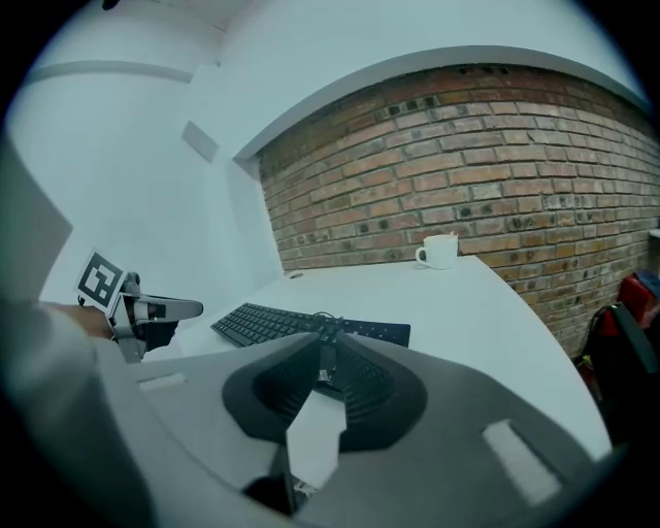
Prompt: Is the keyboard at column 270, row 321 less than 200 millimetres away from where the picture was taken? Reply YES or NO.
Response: NO

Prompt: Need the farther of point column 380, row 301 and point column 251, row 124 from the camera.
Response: Point column 251, row 124

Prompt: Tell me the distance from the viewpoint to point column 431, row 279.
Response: 353 millimetres

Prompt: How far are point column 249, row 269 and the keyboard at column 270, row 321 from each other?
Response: 507 millimetres

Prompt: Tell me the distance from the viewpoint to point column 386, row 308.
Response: 293 millimetres

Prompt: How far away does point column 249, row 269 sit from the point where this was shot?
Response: 720 millimetres

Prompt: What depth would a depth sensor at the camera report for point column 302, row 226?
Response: 721 millimetres

